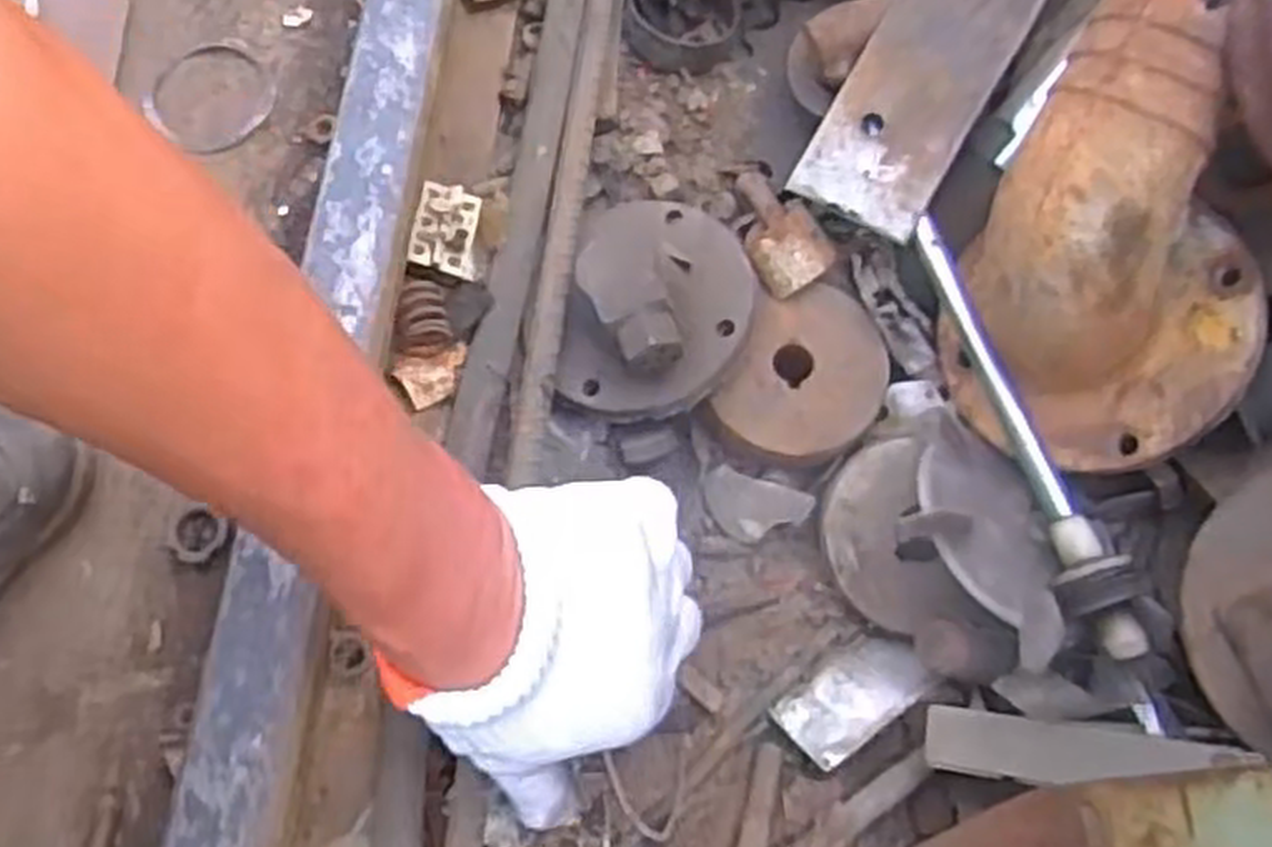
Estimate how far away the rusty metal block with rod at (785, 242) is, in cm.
53.3
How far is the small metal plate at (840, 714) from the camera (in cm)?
47.6
